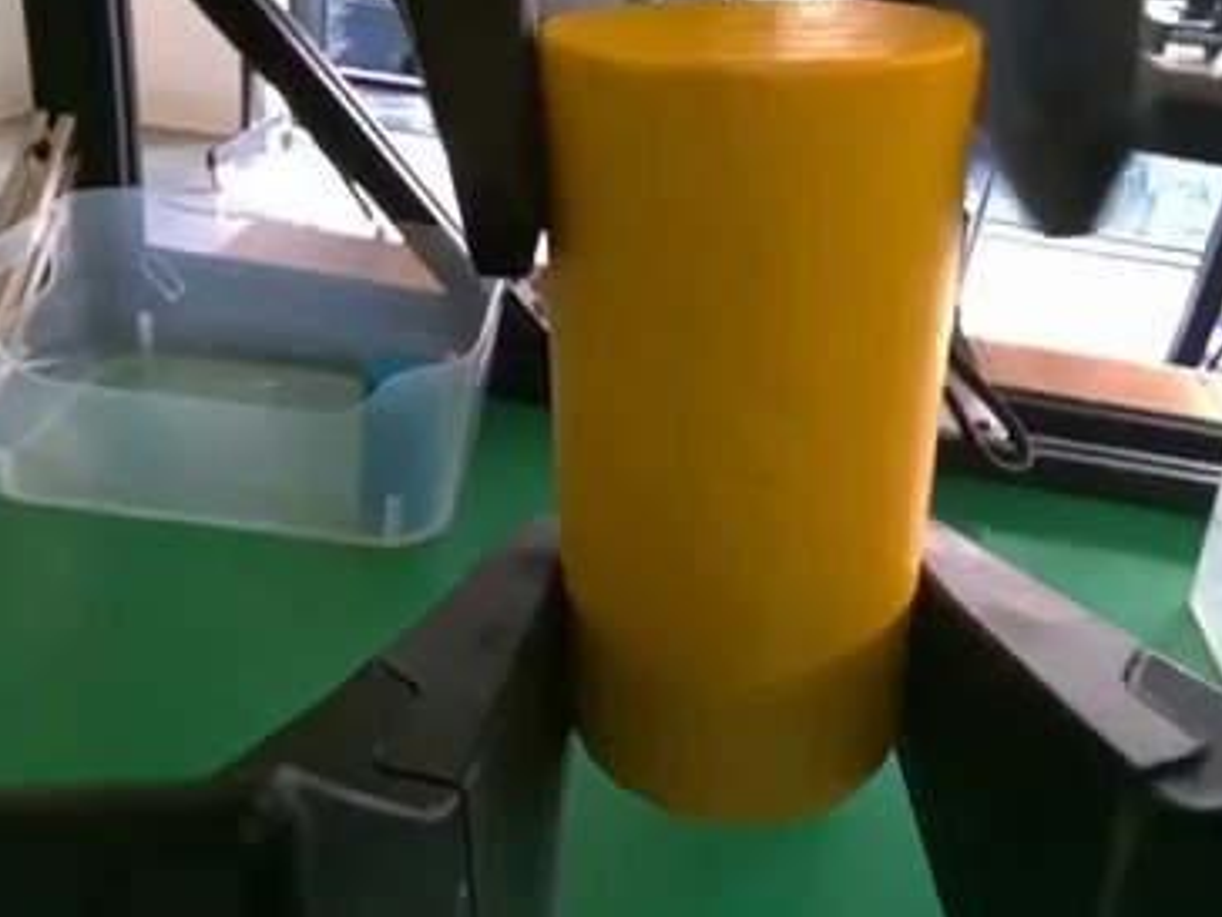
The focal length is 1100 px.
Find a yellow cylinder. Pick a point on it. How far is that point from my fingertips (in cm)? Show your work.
Where the fingertips would meet: at (744, 566), depth ≈ 10.9 cm
Yellow cylinder: at (760, 119), depth ≈ 6.4 cm
Forward = object depth − fingertip depth = 6.4 − 10.9 = -4.5 cm
Right of the fingertips ≈ -0.3 cm
Down from the fingertips ≈ -3.4 cm
Total distance = √(forward² + right² + down²) = √((-4.5)² + (-0.3)² + (-3.4)²) = 5.6 cm
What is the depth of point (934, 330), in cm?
7.5
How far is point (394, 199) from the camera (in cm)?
48.6
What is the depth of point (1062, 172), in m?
0.078
